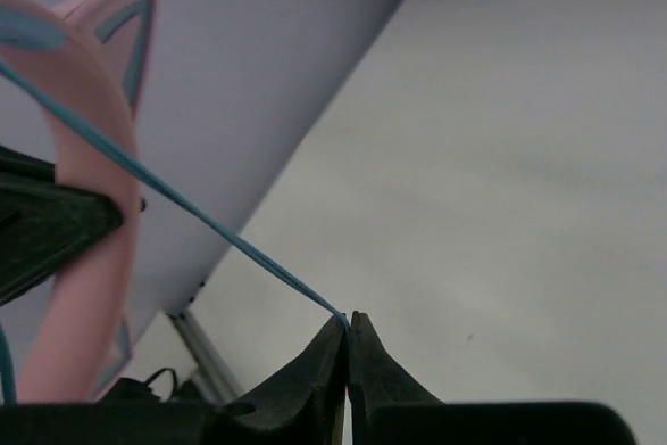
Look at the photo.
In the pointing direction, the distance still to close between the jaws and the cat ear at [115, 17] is 2.8 in.
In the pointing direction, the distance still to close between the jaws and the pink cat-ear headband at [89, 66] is 2.1 in.
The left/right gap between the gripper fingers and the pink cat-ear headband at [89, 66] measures 3.1 in to the left.
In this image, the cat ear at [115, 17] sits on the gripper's left.
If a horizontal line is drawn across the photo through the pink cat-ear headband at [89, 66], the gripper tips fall below it.
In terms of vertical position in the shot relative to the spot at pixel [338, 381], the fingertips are further up.
